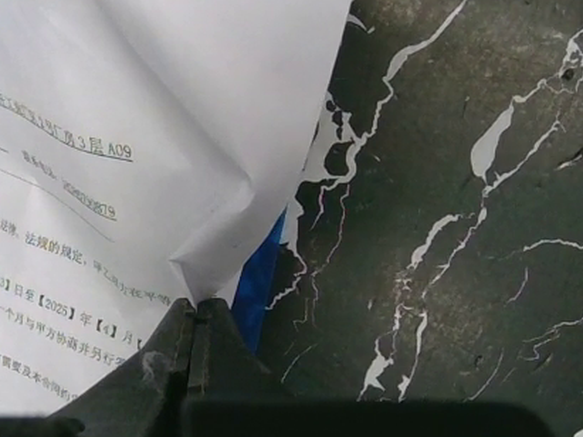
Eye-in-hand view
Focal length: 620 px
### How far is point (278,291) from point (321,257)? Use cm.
2.3 cm

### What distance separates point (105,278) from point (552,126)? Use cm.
16.2 cm

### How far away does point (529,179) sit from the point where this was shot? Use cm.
23.1 cm

